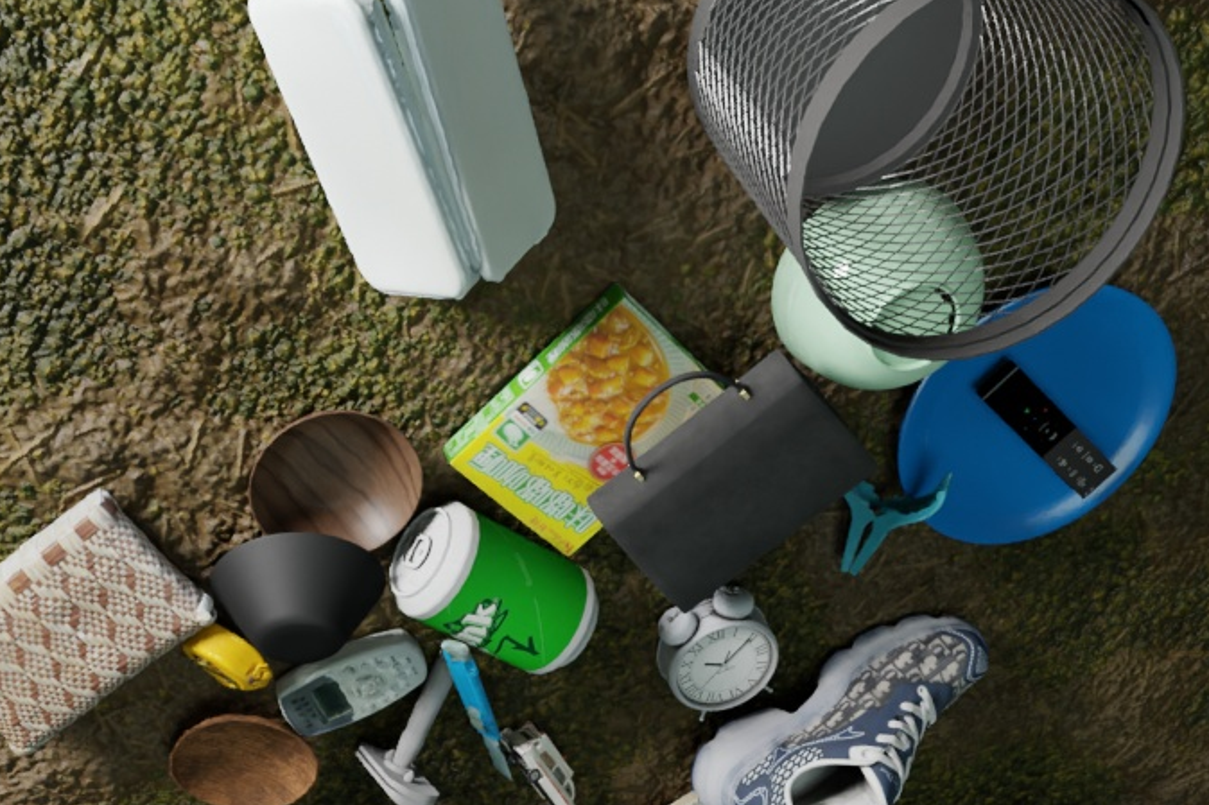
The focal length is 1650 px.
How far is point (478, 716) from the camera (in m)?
1.254
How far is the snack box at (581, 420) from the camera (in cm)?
115.9
